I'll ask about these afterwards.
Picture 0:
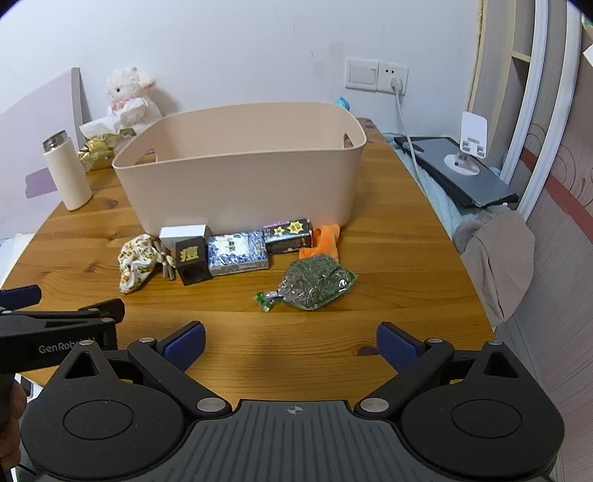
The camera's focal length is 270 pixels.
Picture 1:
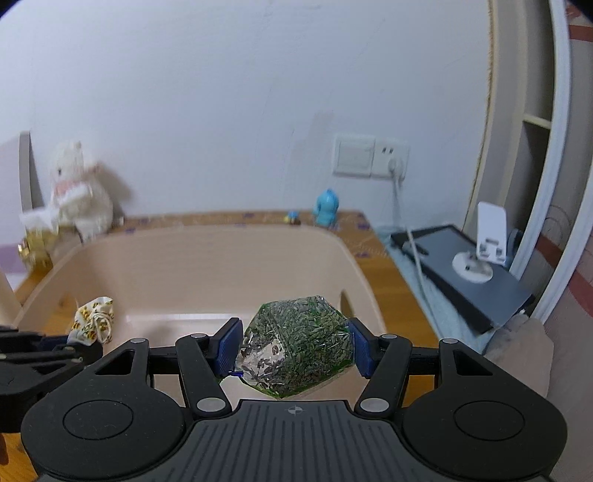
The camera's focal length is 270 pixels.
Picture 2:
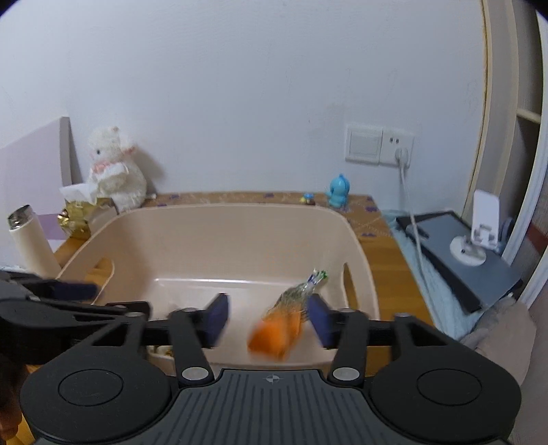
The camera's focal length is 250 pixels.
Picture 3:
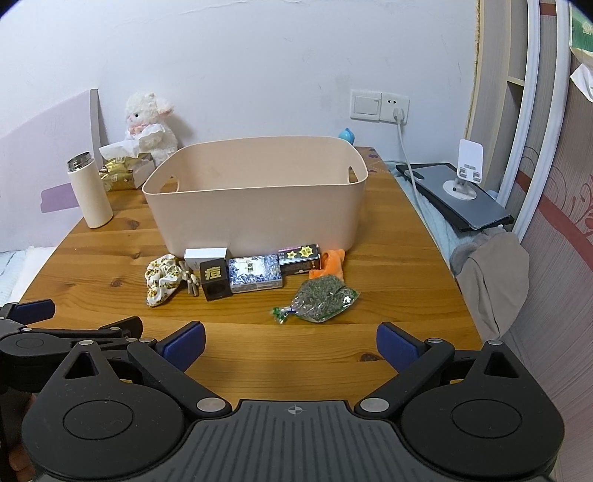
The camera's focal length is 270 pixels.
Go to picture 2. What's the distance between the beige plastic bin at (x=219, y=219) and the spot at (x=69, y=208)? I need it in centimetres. 45.5 centimeters
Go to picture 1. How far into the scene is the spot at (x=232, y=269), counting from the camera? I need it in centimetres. 29.7 centimeters
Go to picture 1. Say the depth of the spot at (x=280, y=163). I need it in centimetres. 55.7 centimeters
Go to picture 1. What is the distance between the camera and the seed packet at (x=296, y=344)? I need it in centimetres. 11.4 centimeters
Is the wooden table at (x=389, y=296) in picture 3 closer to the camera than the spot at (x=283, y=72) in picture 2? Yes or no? yes
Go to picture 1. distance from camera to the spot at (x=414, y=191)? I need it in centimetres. 61.0 centimeters
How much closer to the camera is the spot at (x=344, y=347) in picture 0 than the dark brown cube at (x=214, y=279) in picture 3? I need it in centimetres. 7.8 centimeters
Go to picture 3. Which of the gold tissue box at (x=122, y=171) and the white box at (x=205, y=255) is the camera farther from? the gold tissue box
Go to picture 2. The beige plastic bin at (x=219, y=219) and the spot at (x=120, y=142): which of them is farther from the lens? the spot at (x=120, y=142)
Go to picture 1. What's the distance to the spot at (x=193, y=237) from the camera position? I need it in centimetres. 27.5 centimeters
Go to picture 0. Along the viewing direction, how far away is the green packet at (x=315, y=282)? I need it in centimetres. 25.2 centimeters
